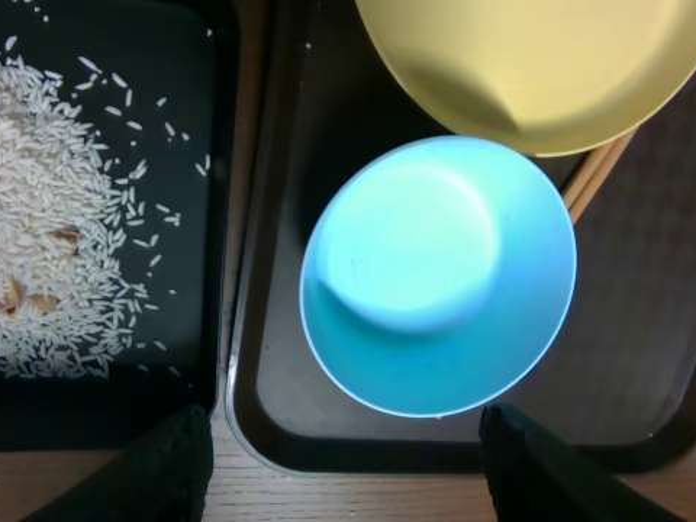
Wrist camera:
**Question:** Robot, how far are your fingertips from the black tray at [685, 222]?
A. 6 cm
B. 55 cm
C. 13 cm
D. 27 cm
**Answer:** D. 27 cm

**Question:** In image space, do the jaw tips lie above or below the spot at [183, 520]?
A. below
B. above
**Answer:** B. above

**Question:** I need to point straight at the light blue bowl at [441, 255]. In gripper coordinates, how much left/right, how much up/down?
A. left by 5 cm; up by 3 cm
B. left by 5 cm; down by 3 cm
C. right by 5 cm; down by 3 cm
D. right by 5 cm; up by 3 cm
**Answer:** C. right by 5 cm; down by 3 cm

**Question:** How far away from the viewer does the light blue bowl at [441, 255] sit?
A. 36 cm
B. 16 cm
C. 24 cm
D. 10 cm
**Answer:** C. 24 cm

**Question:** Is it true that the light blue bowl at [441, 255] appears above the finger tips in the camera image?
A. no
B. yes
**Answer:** B. yes

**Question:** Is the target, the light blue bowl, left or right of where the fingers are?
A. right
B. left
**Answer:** A. right

